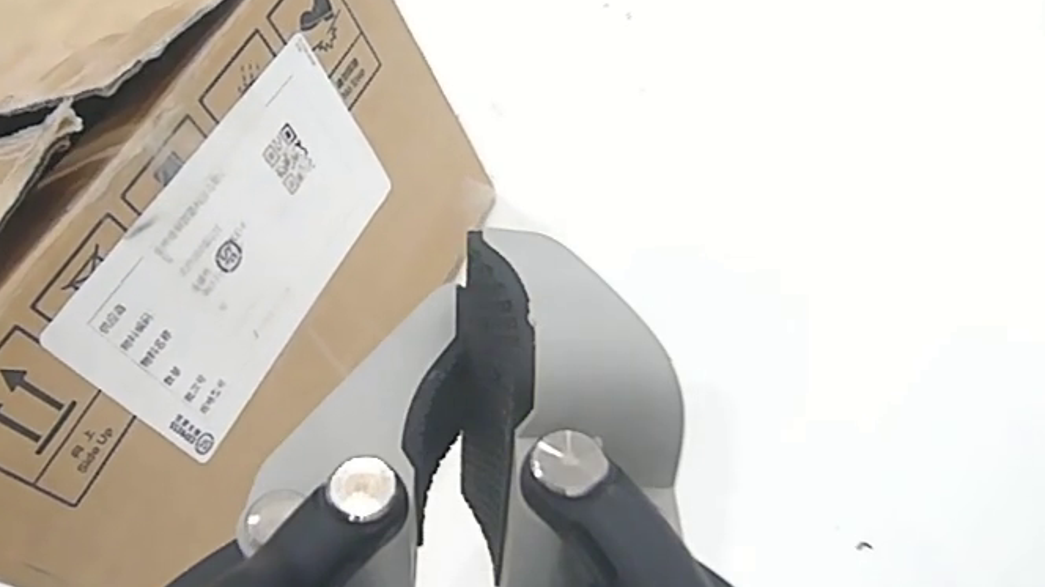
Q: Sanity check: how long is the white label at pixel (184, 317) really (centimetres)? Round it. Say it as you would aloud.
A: twelve centimetres
